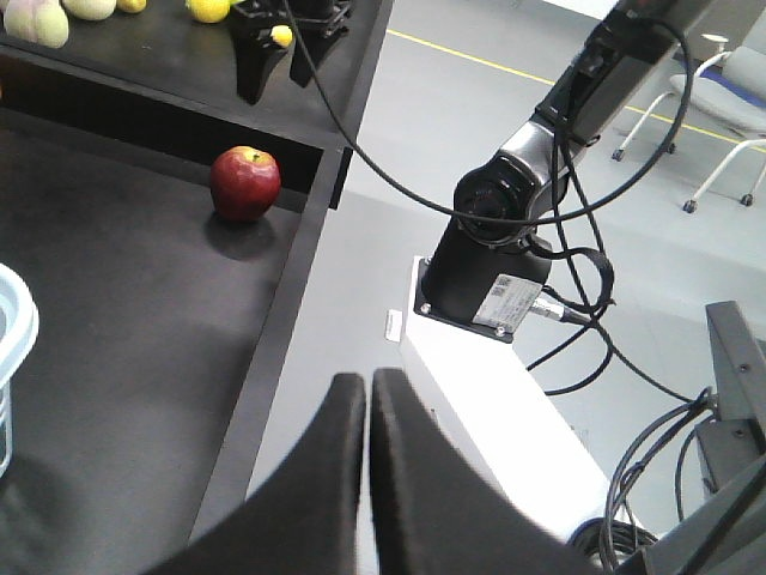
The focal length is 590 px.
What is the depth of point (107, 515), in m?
0.400
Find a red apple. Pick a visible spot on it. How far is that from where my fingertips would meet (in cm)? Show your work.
Where the fingertips would meet: pixel (373, 411), depth: about 12.0 cm
Red apple: pixel (245, 182), depth: about 63.4 cm
Ahead = object depth - fingertip depth = 63.4 - 12.0 = 51.4 cm
Right of the fingertips: about -13.6 cm
Down from the fingertips: about -11.8 cm
Total distance = sqrt(ahead^2 + right^2 + down^2) = sqrt(51.4^2 + (-13.6)^2 + (-11.8)^2) = 54.5 cm
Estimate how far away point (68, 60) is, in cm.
71.0
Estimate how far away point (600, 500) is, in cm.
41.5
